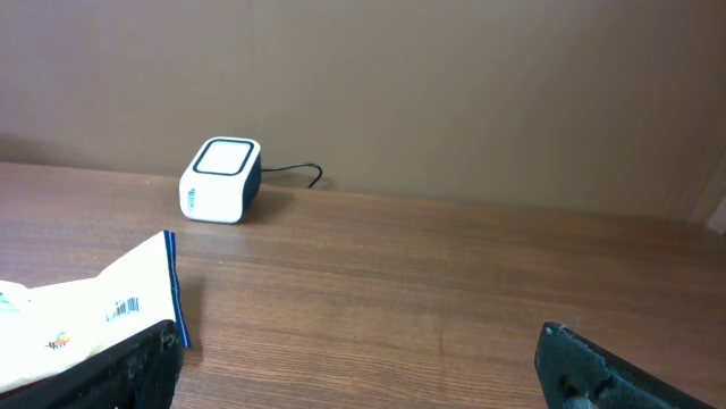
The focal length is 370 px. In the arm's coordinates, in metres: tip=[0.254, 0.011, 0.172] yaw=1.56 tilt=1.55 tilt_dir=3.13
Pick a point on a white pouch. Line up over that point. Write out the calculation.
White pouch: at (92, 307)
Where the gripper would land: below the picture
Error right in the picture: about -0.238 m
Error up in the picture: about 0.191 m
Picture right, in the arm's axes = (cos(yaw), sin(yaw)) = (cos(1.56), sin(1.56)) = (0.011, 1.000)
Picture up, in the arm's axes = (-sin(yaw), cos(yaw)) = (-1.000, 0.011)
Move = error right * picture right + error up * picture up = -0.238 * (0.011, 1.000) + 0.191 * (-1.000, 0.011) = (-0.194, -0.236) m
Goal = tip + move = (0.254, 0.011) + (-0.194, -0.236) = (0.060, -0.225) m
Length of the move = sqrt((-0.194)^2 + (-0.236)^2) = 0.306 m
Lined up already (within 0.02 m)? 0.306 >= 0.02, so no
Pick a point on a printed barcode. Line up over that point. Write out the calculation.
Printed barcode: at (123, 307)
Where the gripper would land: below the picture
Error right in the picture: about -0.205 m
Error up in the picture: about 0.186 m
Picture right, in the arm's axes = (cos(yaw), sin(yaw)) = (cos(1.56), sin(1.56)) = (0.011, 1.000)
Picture up, in the arm's axes = (-sin(yaw), cos(yaw)) = (-1.000, 0.011)
Move = error right * picture right + error up * picture up = -0.205 * (0.011, 1.000) + 0.186 * (-1.000, 0.011) = (-0.188, -0.203) m
Goal = tip + move = (0.254, 0.011) + (-0.188, -0.203) = (0.066, -0.192) m
Length of the move = sqrt((-0.188)^2 + (-0.203)^2) = 0.277 m
Lined up already (within 0.02 m)? 0.277 >= 0.02, so no
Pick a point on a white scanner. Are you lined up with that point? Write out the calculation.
White scanner: at (221, 178)
Where the gripper would land: below the picture
Error right in the picture: about -0.181 m
Error up in the picture: about 0.390 m
Picture right, in the arm's axes = (cos(yaw), sin(yaw)) = (cos(1.56), sin(1.56)) = (0.011, 1.000)
Picture up, in the arm's axes = (-sin(yaw), cos(yaw)) = (-1.000, 0.011)
Move = error right * picture right + error up * picture up = -0.181 * (0.011, 1.000) + 0.390 * (-1.000, 0.011) = (-0.392, -0.177) m
Goal = tip + move = (0.254, 0.011) + (-0.392, -0.177) = (-0.138, -0.166) m
Length of the move = sqrt((-0.392)^2 + (-0.177)^2) = 0.430 m
Lined up (within 0.02 m)? 0.430 >= 0.02, so no
